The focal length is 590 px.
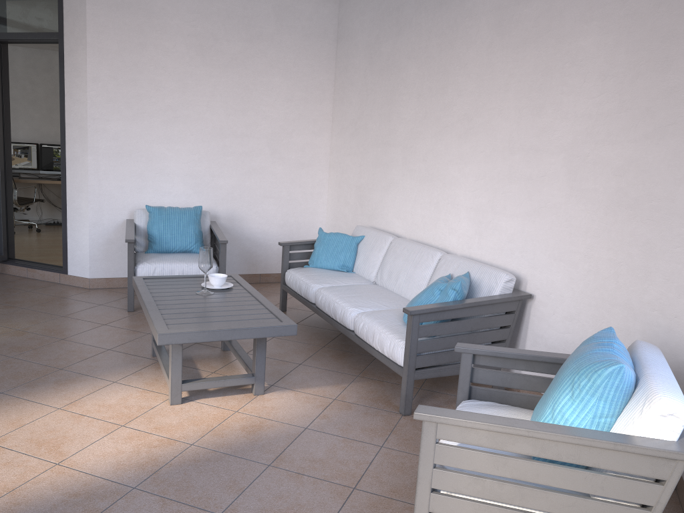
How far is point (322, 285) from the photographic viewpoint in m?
4.43

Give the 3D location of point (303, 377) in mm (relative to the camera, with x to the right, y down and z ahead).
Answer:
(-236, 746, 3644)

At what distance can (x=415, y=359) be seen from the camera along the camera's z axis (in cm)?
316

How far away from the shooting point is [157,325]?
2.95m

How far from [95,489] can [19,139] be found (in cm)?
833

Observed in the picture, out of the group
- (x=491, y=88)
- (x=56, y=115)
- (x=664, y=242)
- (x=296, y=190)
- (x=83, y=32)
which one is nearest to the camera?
(x=664, y=242)

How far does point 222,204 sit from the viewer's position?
226 inches

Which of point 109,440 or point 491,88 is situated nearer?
point 109,440

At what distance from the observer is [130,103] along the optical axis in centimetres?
523

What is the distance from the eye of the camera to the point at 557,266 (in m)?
3.26

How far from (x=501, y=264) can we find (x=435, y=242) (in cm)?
76

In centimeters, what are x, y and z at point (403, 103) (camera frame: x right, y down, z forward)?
(49, -122, 473)

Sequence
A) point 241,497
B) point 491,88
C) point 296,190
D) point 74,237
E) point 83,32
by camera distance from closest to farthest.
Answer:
1. point 241,497
2. point 491,88
3. point 83,32
4. point 74,237
5. point 296,190

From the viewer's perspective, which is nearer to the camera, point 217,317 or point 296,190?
point 217,317

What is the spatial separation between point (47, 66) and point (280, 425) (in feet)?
27.3

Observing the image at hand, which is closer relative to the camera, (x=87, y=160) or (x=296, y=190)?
(x=87, y=160)

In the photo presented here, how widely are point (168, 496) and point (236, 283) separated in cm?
179

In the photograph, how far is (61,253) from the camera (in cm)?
736

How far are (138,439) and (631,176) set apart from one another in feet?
8.66

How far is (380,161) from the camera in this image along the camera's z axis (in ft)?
16.7

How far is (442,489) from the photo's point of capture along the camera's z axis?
188cm

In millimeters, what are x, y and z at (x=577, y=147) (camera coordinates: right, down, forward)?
(1240, -575, 3120)

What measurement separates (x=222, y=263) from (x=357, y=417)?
2233 millimetres
